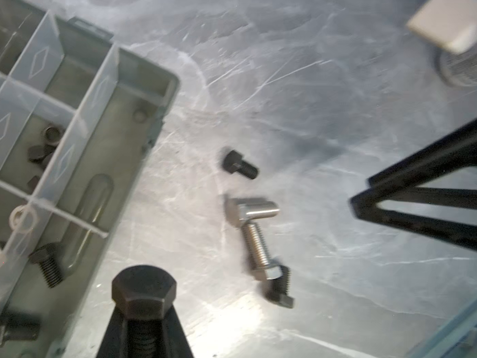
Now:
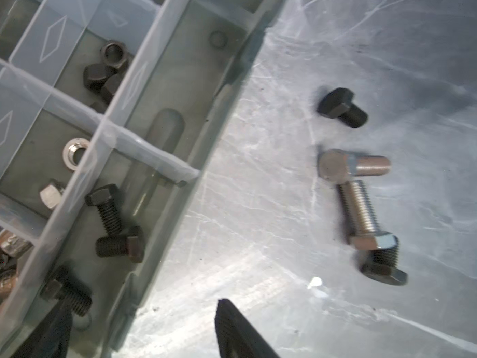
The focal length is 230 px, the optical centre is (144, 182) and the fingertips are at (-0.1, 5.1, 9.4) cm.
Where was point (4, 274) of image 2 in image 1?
out of view
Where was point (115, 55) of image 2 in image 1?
[55, 135]
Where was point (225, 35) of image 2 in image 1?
[146, 112]
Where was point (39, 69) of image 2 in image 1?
out of view
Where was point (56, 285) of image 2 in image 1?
out of view
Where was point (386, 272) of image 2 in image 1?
[278, 299]
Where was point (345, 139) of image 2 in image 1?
[246, 188]
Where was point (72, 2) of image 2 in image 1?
[15, 100]
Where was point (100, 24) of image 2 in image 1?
[41, 112]
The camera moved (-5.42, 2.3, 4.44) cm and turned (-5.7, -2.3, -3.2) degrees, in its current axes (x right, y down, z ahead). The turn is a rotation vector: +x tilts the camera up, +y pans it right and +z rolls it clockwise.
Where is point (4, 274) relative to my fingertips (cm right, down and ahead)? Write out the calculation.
Same point in image 1: out of view, so can't triangulate
Estimated depth ≈ 15.8 cm
Right of the camera ≈ -9.6 cm
Down from the camera ≈ 5.9 cm
From the fingertips = (right, down, depth) - fingertips = (-9.6, 5.9, 15.8) - (-0.1, 5.1, 9.4) = (-9.5, 0.8, 6.4) cm
Between the fingers? no
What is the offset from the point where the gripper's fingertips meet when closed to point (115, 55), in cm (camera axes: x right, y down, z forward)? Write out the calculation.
Same point in image 1: (55, 135)
Lens distortion: small, but non-square pixels can throw off triangulation
Estimated depth ≈ 18.5 cm
Right of the camera ≈ -2.3 cm
Down from the camera ≈ -9.5 cm
From the fingertips = (right, down, depth) - fingertips = (-2.3, -9.5, 18.5) - (-0.1, 5.1, 9.4) = (-2.2, -14.6, 9.1) cm
Between the fingers? no
